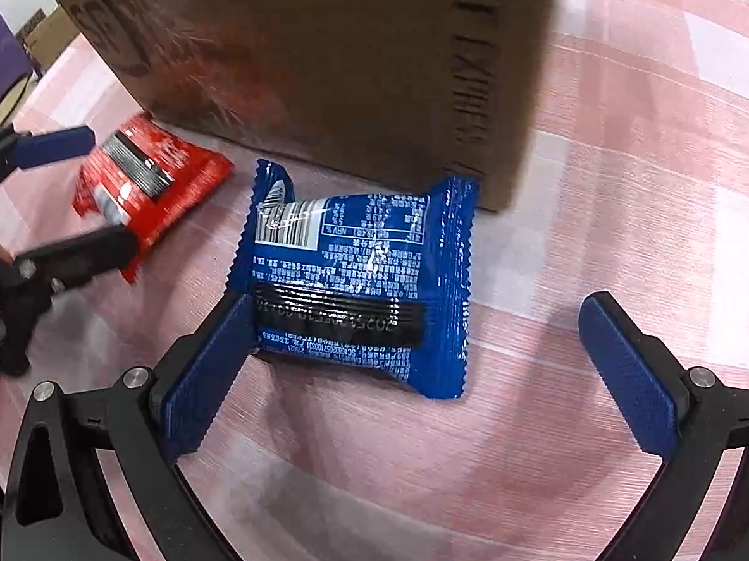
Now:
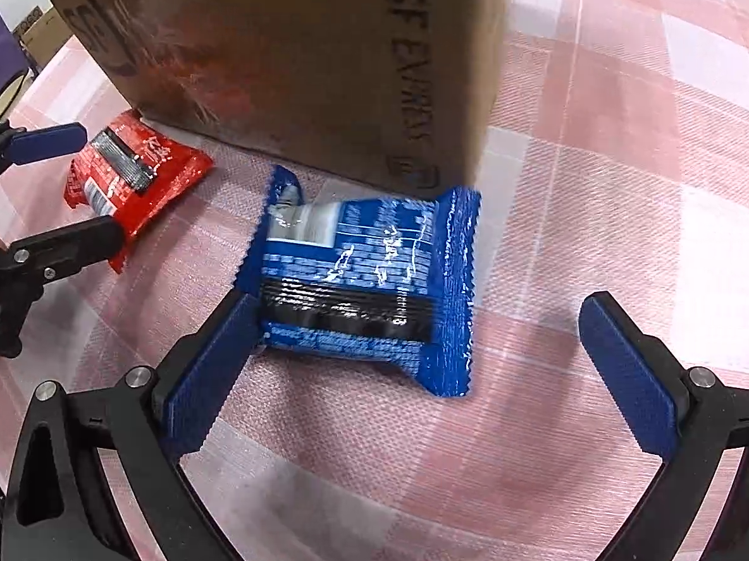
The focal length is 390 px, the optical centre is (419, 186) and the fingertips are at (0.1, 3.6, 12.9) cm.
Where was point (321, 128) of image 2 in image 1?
[360, 130]
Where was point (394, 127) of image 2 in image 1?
[446, 130]
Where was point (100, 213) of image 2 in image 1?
[113, 221]
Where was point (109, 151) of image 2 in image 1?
[120, 155]
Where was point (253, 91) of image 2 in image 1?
[283, 89]
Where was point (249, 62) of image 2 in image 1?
[280, 58]
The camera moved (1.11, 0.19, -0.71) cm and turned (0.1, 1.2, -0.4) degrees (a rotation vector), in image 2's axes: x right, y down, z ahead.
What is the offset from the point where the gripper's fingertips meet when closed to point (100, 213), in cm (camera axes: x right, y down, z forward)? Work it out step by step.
Match in image 1: (113, 221)
Lens distortion: too large to triangulate
Estimated depth ≈ 14.6 cm
Right of the camera ≈ -16.0 cm
Down from the camera ≈ 1.3 cm
From the fingertips = (right, down, depth) - fingertips = (-16.0, 1.3, 14.6) - (0.1, 3.6, 12.9) = (-16.1, -2.3, 1.7) cm
Would closing now pinch that exact spot? no
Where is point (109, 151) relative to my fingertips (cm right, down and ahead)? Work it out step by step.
Match in image 1: (120, 155)
Lens distortion: too large to triangulate
Estimated depth ≈ 16.1 cm
Right of the camera ≈ -16.9 cm
Down from the camera ≈ -2.0 cm
From the fingertips = (right, down, depth) - fingertips = (-16.9, -2.0, 16.1) - (0.1, 3.6, 12.9) = (-17.0, -5.6, 3.2) cm
Would closing now pinch that exact spot? no
